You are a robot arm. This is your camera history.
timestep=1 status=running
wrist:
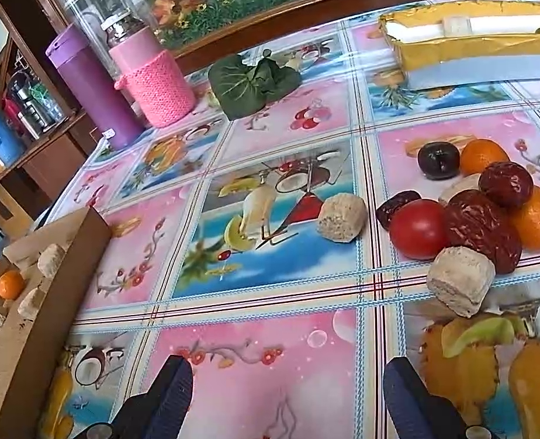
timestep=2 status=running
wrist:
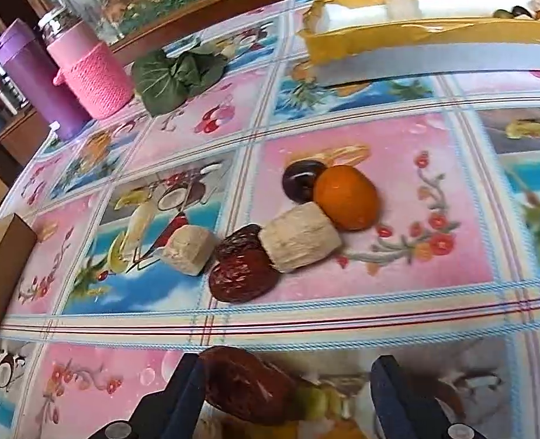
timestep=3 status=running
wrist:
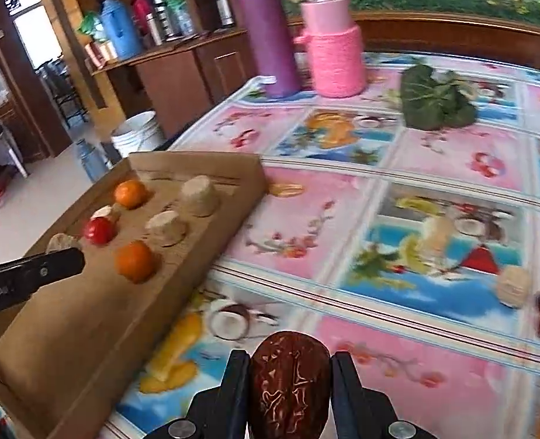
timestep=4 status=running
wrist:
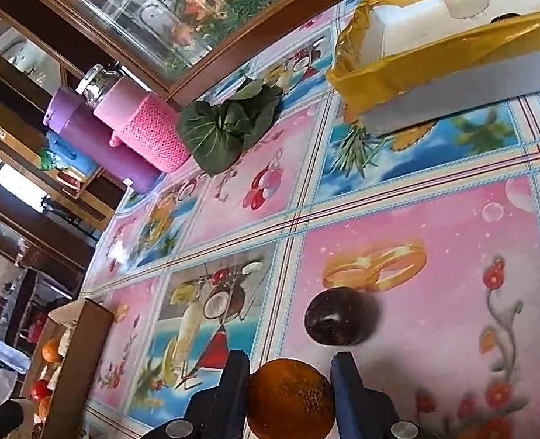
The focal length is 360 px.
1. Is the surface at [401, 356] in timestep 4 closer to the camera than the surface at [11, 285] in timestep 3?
Yes.
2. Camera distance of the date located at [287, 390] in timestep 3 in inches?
Approximately 3.8 inches.
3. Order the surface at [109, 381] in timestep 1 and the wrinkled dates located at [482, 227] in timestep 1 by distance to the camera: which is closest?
The wrinkled dates located at [482, 227] in timestep 1.
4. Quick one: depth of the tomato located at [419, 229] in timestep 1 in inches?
Approximately 6.2 inches.
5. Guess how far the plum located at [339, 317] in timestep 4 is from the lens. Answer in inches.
Approximately 5.3 inches.
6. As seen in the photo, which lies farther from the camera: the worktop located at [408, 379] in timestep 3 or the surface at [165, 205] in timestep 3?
The surface at [165, 205] in timestep 3.
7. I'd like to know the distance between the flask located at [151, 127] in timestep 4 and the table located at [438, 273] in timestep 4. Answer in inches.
Approximately 16.3 inches.
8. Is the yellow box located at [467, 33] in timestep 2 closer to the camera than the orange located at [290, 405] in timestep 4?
No.
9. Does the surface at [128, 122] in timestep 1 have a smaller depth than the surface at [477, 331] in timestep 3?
No.
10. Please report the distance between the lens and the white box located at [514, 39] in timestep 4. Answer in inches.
Approximately 4.8 inches.
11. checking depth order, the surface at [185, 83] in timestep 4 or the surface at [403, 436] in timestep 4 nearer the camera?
The surface at [403, 436] in timestep 4.
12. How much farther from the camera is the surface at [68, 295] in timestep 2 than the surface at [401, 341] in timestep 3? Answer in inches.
1.4 inches.
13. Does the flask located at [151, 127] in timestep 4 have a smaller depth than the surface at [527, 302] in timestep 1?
No.
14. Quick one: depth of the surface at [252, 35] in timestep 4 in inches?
Approximately 45.9 inches.
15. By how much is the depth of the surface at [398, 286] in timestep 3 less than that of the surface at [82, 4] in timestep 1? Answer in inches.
37.8 inches.
